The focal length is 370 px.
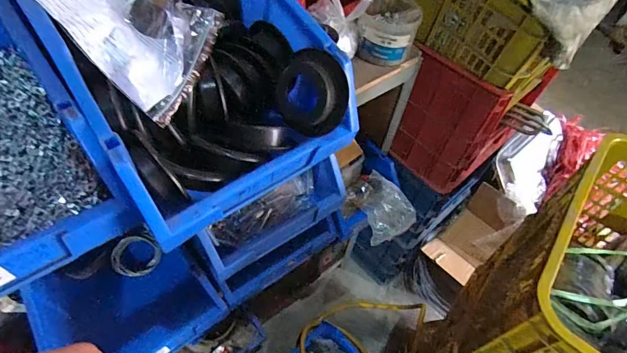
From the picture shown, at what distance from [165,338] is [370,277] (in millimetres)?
923

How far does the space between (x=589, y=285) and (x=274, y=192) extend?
0.643 m

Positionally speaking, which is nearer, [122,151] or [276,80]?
[122,151]

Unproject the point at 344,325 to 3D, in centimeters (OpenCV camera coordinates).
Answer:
(12.0, 57.1, 142.4)

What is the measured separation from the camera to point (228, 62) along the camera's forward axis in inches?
18.95

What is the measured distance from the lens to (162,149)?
0.441 meters

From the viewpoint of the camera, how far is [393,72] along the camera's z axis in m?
0.712

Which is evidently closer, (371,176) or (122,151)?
(122,151)

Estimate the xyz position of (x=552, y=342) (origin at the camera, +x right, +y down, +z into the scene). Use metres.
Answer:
(0.338, 0.235, 0.525)

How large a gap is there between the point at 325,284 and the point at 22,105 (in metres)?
1.187

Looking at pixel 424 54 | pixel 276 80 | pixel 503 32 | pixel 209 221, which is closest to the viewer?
pixel 209 221

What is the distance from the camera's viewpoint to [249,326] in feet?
3.812

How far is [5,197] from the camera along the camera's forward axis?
459mm

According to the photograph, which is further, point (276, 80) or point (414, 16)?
point (414, 16)

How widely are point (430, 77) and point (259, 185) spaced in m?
0.543

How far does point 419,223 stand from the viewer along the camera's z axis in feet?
3.715

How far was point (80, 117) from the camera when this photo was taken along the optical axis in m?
0.350

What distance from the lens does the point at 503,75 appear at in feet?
2.286

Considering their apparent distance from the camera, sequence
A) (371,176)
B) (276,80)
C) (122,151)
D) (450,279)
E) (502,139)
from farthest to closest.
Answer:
(450,279) > (502,139) > (371,176) > (276,80) > (122,151)

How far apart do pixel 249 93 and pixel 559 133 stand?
143.2 cm

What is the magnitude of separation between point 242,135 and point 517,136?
1185 mm

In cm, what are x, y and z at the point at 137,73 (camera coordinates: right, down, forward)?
(-20.5, -12.1, 43.4)

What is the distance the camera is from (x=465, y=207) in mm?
1470
